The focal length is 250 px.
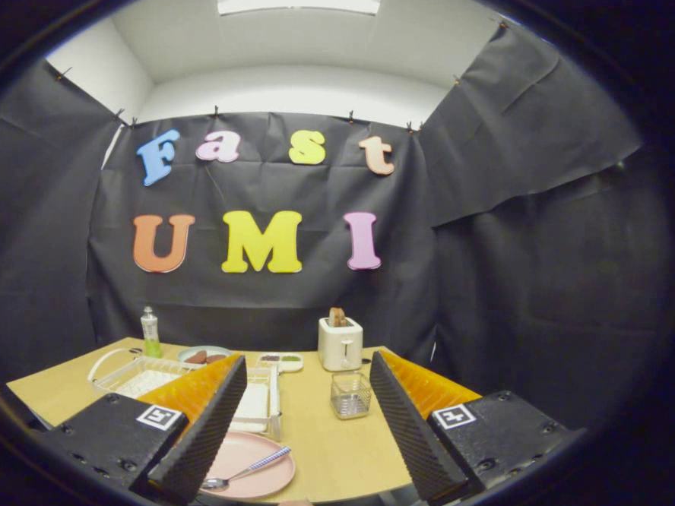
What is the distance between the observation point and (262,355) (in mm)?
763

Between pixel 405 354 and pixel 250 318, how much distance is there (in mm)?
756

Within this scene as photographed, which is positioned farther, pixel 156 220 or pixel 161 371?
pixel 156 220

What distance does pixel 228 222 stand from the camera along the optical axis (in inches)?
38.48

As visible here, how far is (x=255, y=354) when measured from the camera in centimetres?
80.2

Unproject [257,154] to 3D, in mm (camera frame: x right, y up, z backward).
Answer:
(-375, 555, -1056)

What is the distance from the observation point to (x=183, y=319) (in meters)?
0.864

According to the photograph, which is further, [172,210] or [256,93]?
[256,93]

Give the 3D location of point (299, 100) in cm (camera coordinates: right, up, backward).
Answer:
(-19.7, 106.1, -118.7)

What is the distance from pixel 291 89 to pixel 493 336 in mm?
1825

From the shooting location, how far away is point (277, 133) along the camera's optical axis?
109.8cm

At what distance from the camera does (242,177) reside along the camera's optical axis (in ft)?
3.342

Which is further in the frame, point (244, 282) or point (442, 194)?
point (442, 194)

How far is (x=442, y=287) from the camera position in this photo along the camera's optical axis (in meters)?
1.088

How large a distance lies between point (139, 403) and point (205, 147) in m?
1.293

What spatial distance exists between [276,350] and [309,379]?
15.68 inches

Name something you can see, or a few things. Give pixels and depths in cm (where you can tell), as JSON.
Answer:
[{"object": "white toaster", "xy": [340, 343], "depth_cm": 69.2}, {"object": "clear wire basket", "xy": [350, 395]}, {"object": "green bottle", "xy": [150, 333], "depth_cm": 59.4}, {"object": "white dish rack", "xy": [255, 403], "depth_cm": 42.0}, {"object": "metal spoon", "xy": [245, 472]}, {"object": "wooden table", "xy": [334, 445]}]

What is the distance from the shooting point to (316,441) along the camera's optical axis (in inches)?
11.72
